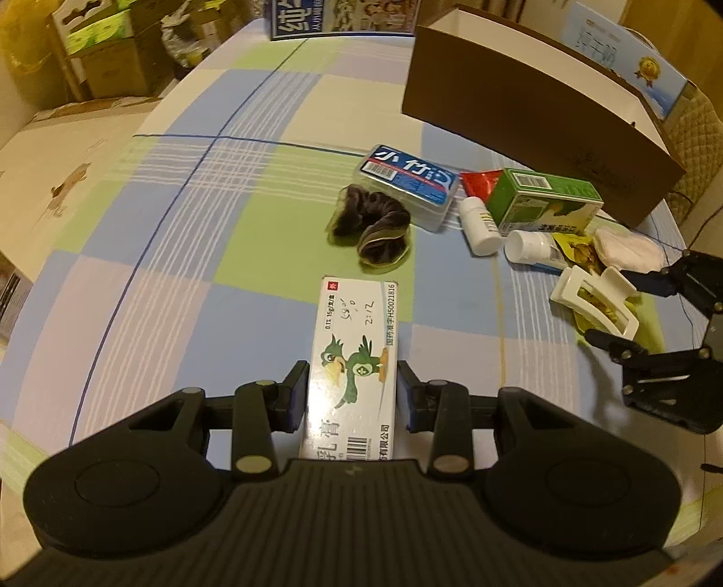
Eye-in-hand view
Query: Viewing this photo on a small screen that starts at the top and scrolls down, which of the green bird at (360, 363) or the brown scrunchie comes into view last?
[A] the green bird
[B] the brown scrunchie
Result: A
Query: Which of the green bird or the brown scrunchie could a straight wire from the camera reach only using the longer length?
[A] the green bird
[B] the brown scrunchie
Result: B
Query: Is the green carton at (525, 200) neither left of the centre nor in the exact middle of the photo?
[A] no
[B] yes
Result: B
Query: Which way should the green carton at (525, 200) slide to get farther from the centre of the photo, right or left?
[A] left
[B] right
Result: B
